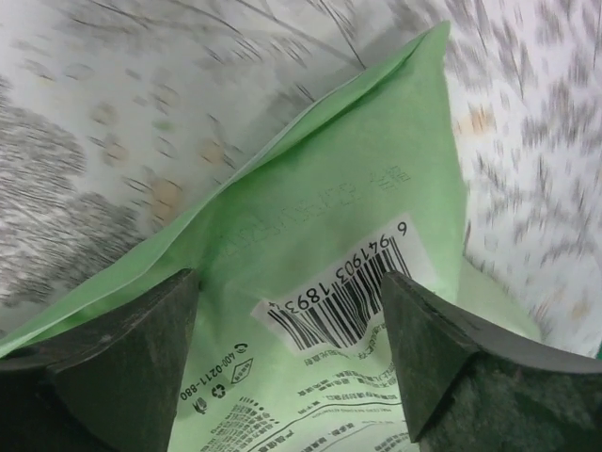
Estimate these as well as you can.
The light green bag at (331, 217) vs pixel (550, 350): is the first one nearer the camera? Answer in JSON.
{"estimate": false}
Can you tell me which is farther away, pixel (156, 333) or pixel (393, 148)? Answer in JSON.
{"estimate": "pixel (393, 148)"}
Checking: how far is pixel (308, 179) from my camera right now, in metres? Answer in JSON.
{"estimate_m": 0.149}
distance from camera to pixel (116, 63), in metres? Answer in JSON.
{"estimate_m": 0.143}
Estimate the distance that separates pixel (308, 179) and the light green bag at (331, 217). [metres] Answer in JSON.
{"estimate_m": 0.016}
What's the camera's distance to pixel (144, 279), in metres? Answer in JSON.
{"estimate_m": 0.150}
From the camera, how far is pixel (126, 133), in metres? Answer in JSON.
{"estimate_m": 0.150}
